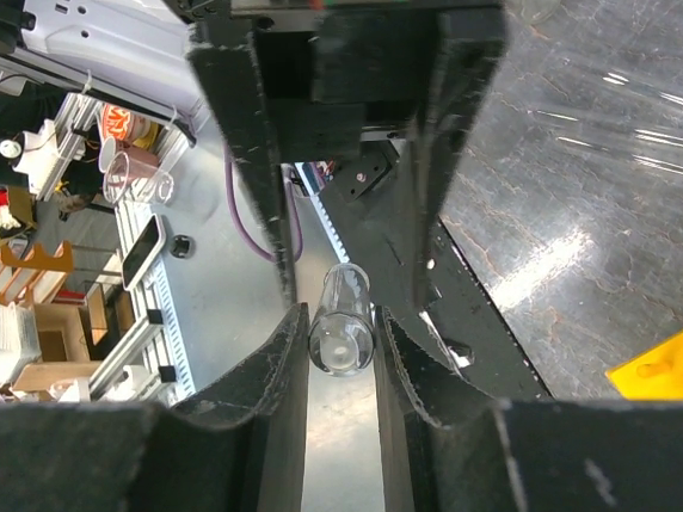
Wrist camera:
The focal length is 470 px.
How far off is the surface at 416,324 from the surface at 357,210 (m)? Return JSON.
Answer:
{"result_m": 0.154}
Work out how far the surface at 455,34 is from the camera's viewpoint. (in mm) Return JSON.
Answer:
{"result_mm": 144}
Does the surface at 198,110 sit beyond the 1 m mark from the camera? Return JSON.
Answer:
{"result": false}
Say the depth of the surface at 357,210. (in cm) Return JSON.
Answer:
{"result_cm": 55.0}
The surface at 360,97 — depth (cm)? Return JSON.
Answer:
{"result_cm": 18.0}
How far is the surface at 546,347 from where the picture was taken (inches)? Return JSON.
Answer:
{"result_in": 15.5}
